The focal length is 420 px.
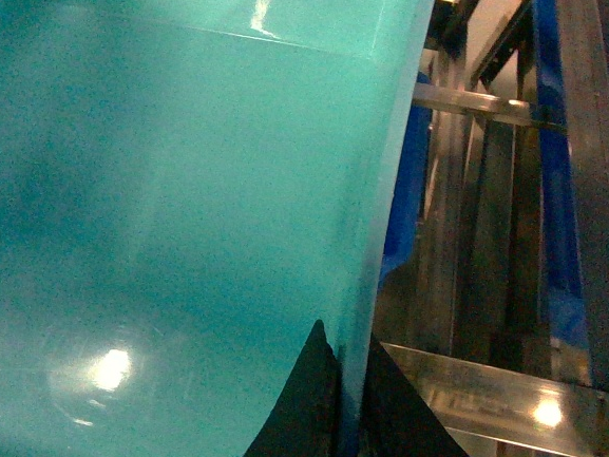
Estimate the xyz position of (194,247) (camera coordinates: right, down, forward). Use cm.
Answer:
(-4.8, 0.8, 18.5)

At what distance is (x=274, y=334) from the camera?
0.171 m

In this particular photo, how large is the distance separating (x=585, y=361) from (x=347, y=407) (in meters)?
0.234

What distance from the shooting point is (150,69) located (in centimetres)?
21.2

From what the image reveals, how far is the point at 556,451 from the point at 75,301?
0.835ft

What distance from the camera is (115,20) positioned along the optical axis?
22.2cm

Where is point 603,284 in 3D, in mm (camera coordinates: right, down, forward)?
(181, 34, 256)

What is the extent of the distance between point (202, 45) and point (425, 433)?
20.6cm

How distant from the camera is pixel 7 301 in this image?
18.1cm

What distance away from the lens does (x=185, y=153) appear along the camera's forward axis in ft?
0.654

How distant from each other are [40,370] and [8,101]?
13.7 centimetres

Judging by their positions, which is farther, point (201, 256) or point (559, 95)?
point (559, 95)

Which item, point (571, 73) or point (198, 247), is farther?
point (571, 73)

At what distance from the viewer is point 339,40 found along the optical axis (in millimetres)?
203

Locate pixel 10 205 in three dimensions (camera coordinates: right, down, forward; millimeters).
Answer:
(-138, -11, 196)

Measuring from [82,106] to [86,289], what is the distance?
0.094 meters

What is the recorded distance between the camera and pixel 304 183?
0.629 ft

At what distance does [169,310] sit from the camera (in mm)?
176

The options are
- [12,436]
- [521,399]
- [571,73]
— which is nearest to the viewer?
[12,436]

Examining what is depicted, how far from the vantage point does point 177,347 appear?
0.171 meters

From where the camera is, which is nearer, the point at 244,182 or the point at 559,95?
the point at 244,182

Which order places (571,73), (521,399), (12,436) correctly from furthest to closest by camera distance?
(571,73) > (521,399) > (12,436)

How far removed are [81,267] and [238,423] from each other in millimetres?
96
